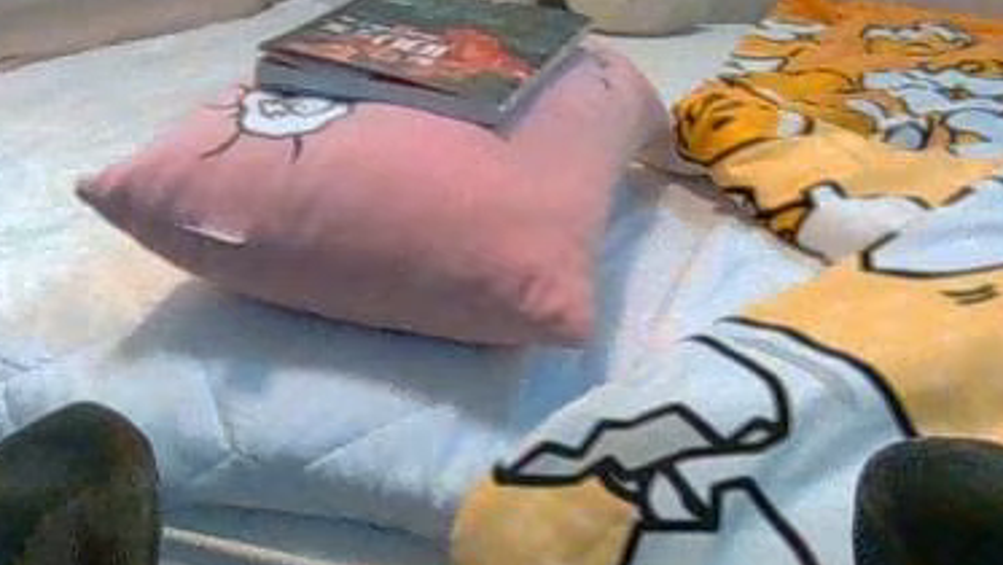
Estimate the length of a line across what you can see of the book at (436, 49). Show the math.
True size ≈ 15.6 cm
Opposite edges: (298, 27), (555, 69)
Apparent size = √((555 − 298)² + (69 − 27)²) = 260 px
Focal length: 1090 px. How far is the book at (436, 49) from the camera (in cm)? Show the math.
Distance = focal length × true size ÷ apparent size = 1090 × 15.6 ÷ 260 = 65.4 cm
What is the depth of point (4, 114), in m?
1.058
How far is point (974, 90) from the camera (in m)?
1.118
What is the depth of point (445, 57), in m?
0.638
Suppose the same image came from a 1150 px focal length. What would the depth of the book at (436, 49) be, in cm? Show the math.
Distance = focal length × true size ÷ apparent size = 1150 × 15.6 ÷ 260 = 69.0 cm
